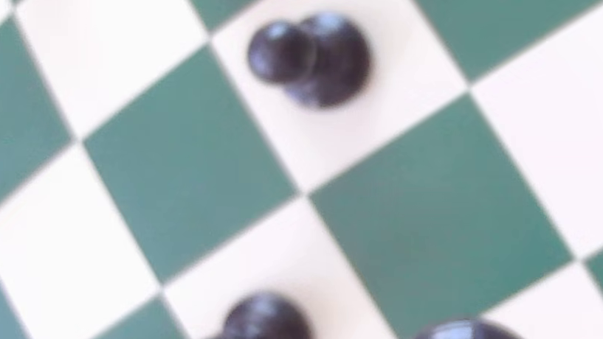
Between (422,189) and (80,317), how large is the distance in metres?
0.080

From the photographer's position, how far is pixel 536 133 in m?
0.158

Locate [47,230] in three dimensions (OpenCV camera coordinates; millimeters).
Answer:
(-57, 13, 192)

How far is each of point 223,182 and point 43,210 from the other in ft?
0.147

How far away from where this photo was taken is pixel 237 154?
17.6cm

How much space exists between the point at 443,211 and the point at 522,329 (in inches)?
1.02

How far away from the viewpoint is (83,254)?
18.9 cm

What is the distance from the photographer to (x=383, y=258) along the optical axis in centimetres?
16.8

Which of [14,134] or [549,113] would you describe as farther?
[14,134]

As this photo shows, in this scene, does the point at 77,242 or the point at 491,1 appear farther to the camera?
the point at 77,242

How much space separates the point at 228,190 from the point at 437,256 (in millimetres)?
43

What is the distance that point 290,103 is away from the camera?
0.172m

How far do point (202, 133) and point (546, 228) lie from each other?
69 mm

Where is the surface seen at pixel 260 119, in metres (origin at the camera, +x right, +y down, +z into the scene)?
(-0.008, -0.010, 0.175)

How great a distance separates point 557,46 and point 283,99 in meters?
0.052

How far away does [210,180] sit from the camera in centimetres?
17.8

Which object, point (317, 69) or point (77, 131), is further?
point (77, 131)

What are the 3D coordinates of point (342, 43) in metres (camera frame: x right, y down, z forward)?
(0.007, -0.023, 0.162)

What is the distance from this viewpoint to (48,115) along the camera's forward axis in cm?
19.1

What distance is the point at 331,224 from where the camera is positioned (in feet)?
0.559

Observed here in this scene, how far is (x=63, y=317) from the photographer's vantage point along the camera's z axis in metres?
0.191
